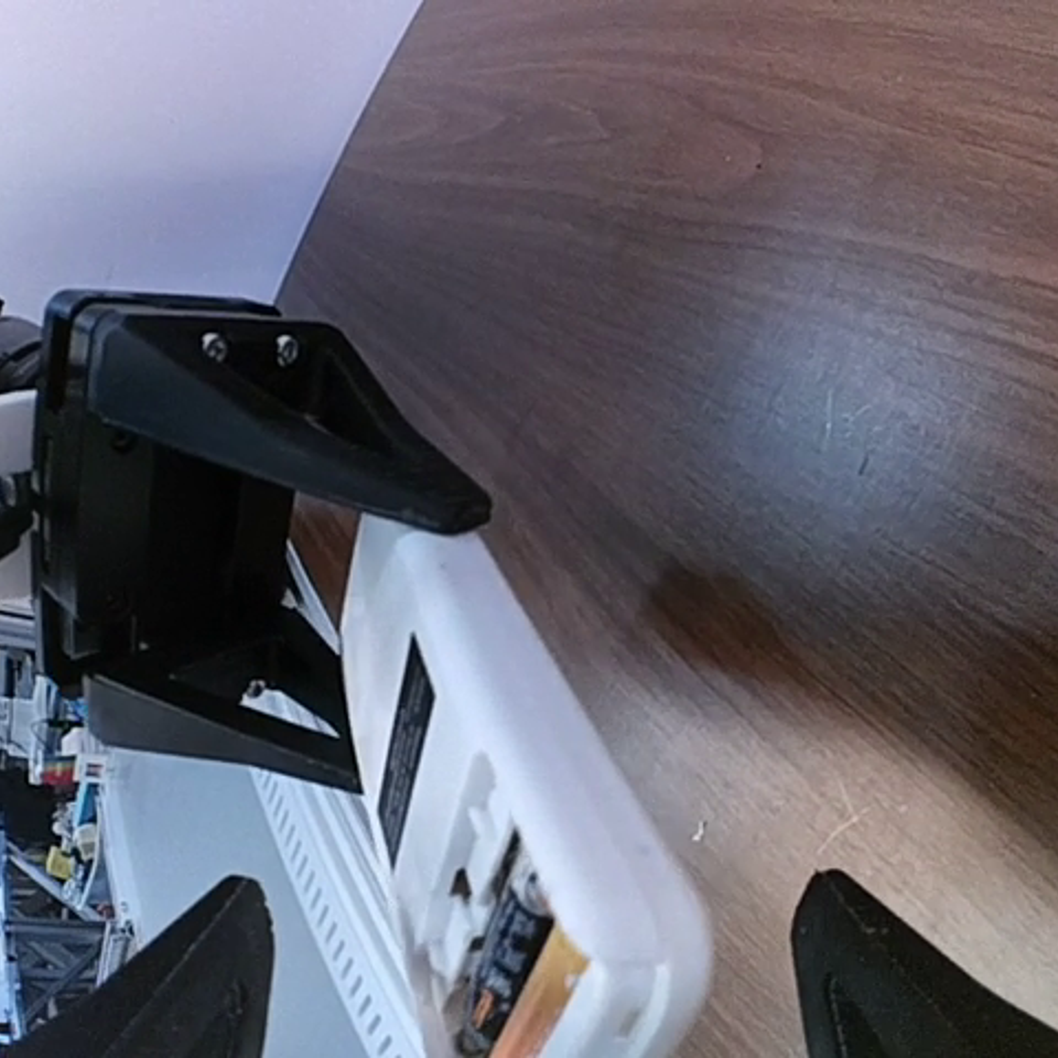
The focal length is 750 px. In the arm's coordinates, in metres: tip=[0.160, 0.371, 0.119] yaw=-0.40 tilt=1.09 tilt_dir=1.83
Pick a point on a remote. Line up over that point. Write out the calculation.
Remote: pixel (508, 750)
Going straight down, the gripper lands at: (534, 925)
Offset right in the picture ≈ 0.017 m, after correcting for the viewing angle (in raw pixels, the point is left of the landing spot)
Offset up in the picture ≈ 0.024 m
Picture right, in the arm's axes = (cos(yaw), sin(yaw)) = (cos(-0.40), sin(-0.40)) = (0.921, -0.389)
Picture up, in the arm's axes = (-sin(yaw), cos(yaw)) = (0.389, 0.921)
Move = offset right × picture right + offset up × picture up = 0.017 × (0.921, -0.389) + 0.024 × (0.389, 0.921) = (0.025, 0.015) m
New position = tip + move = (0.160, 0.371) + (0.025, 0.015) = (0.185, 0.386) m
Length of the move = √(0.025² + 0.015²) = 0.029 m
Already lined up (within 0.02 m)? 0.029 ≥ 0.02, so no
